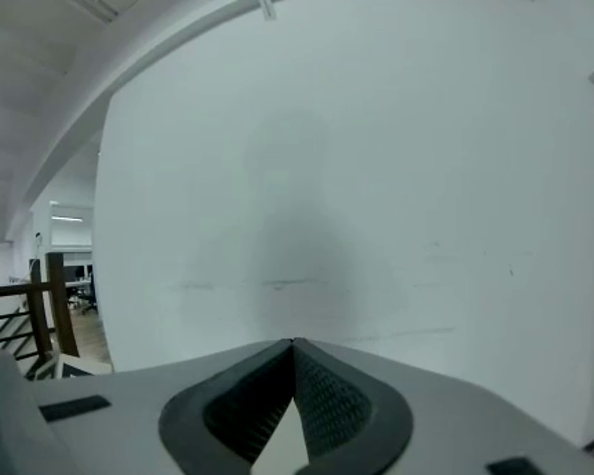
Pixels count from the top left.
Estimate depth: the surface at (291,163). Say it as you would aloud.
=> fifty-four centimetres
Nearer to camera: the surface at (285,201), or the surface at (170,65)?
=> the surface at (285,201)
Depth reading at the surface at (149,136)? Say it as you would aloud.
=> seventy-one centimetres
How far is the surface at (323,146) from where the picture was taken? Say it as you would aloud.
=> fifty-two centimetres
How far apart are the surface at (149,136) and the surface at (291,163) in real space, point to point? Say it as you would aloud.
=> sixty-six centimetres
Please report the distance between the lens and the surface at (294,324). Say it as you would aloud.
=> fifty-two centimetres
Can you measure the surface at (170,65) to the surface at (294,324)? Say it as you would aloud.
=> one hundred twenty-one centimetres
